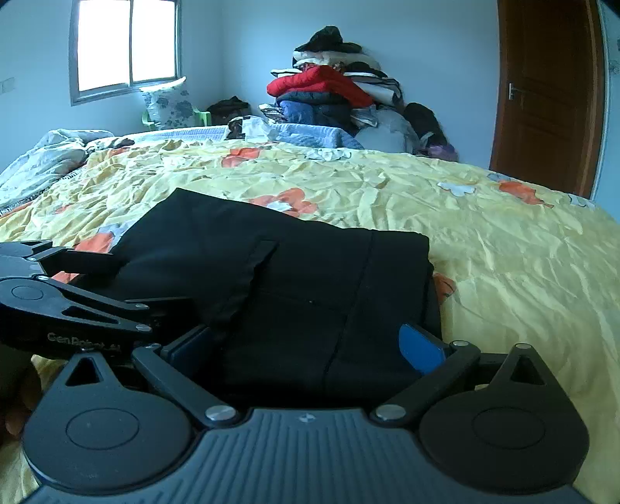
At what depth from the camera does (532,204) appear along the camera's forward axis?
0.352m

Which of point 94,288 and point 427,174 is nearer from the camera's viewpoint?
point 94,288

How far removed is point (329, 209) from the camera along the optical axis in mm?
333

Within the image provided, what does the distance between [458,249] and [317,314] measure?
177 mm

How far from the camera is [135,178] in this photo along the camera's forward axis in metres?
0.469

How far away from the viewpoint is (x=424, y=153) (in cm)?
182.4

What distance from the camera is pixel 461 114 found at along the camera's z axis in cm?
182.5

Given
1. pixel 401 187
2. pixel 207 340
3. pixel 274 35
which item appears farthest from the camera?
pixel 274 35

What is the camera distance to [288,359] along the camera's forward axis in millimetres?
118

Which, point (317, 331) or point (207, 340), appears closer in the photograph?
point (207, 340)

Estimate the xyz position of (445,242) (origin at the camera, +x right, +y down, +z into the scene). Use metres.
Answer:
(0.136, -0.019, 0.263)

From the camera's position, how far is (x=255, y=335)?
5.69 inches

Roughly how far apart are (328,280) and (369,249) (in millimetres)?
39

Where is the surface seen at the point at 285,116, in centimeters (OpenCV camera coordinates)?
(-14.2, -91.4, 167.3)

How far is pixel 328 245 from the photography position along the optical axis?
19.3cm

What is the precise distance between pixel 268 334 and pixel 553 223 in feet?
1.315

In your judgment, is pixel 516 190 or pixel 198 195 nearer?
pixel 198 195

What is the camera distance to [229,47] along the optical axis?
2328mm

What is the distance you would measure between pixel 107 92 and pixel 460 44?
278.0cm

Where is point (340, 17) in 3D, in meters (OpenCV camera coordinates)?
(0.277, -2.065, 1.796)

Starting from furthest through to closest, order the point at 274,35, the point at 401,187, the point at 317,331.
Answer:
the point at 274,35
the point at 401,187
the point at 317,331

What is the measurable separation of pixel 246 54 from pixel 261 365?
3094 millimetres

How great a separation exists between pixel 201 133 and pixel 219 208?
3.599 ft
